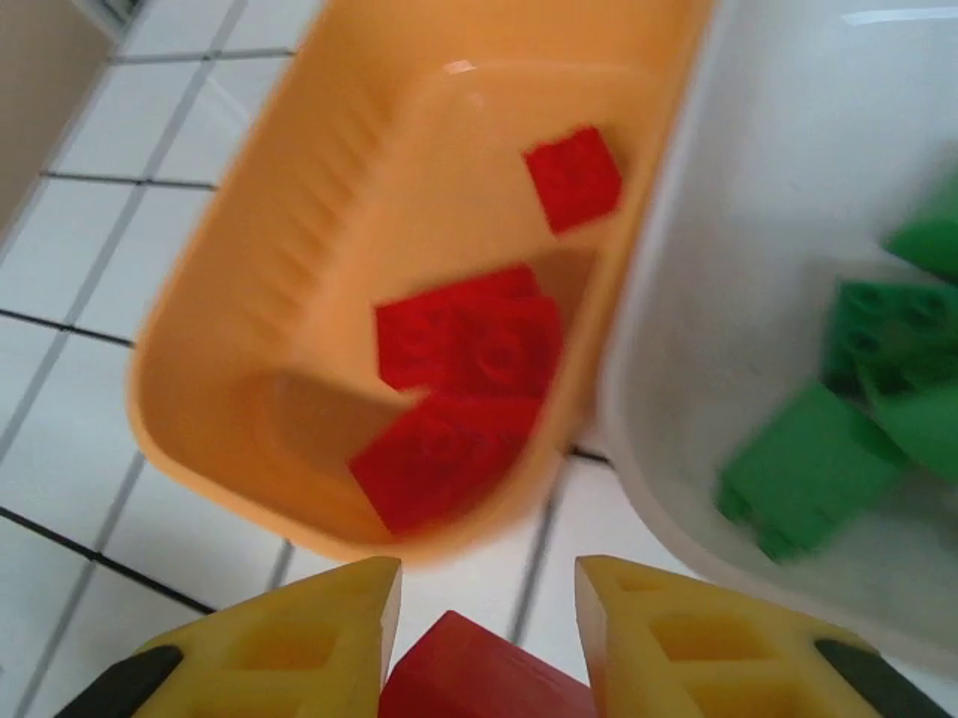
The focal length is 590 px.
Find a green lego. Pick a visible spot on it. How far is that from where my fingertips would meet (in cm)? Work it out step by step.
Where the fingertips would meet: pixel (491, 583), depth: about 9.3 cm
Green lego: pixel (824, 462), depth: about 15.8 cm
Ahead = object depth - fingertip depth = 15.8 - 9.3 = 6.5 cm
Right of the fingertips: about 9.1 cm
Down from the fingertips: about -0.8 cm
Total distance = sqrt(ahead^2 + right^2 + down^2) = sqrt(6.5^2 + 9.1^2 + (-0.8)^2) = 11.2 cm
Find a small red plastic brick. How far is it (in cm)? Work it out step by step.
Pixel: (574, 171)
Opposite edges: (561, 139), (592, 219)
Apparent span = sqrt((592 - 561)^2 + (219 - 139)^2) = 86 px
Actual span: about 3.4 cm
Depth = focal length * actual span / apparent span = 590 * 3.4 / 86 = 23.3 cm
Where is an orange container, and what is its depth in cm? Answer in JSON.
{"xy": [377, 187], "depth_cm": 28.8}
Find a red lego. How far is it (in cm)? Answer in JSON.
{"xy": [410, 325], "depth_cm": 22.6}
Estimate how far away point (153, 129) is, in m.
0.380
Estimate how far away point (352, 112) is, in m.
0.273
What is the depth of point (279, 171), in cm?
24.9
